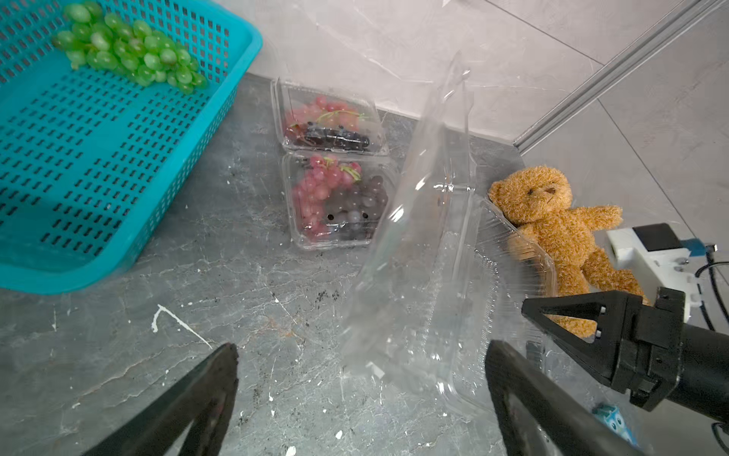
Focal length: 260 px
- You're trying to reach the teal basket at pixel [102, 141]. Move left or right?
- Left, no doubt.
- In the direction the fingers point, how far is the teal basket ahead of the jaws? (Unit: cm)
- Something like 25.1 cm.
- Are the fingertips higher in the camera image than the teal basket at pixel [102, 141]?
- No.
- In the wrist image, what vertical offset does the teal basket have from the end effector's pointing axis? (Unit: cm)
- Move 2.6 cm up.
